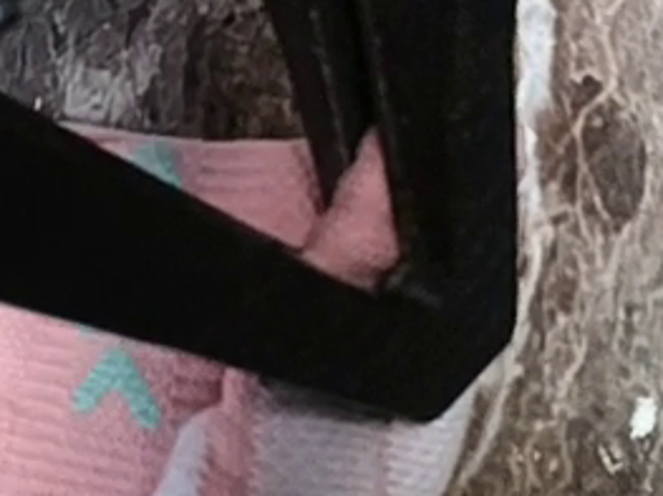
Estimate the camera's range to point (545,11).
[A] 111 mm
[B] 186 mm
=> [A] 111 mm
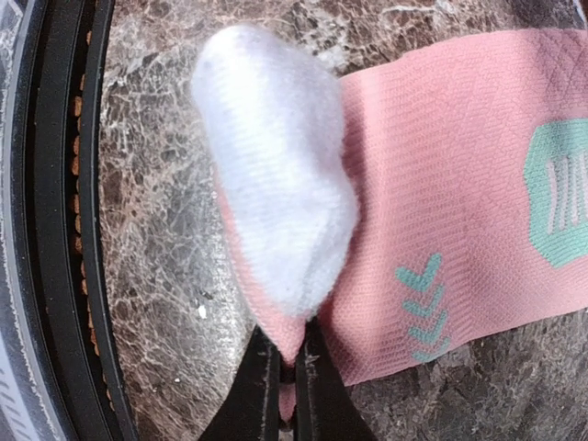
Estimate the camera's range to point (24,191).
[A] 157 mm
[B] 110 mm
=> [B] 110 mm
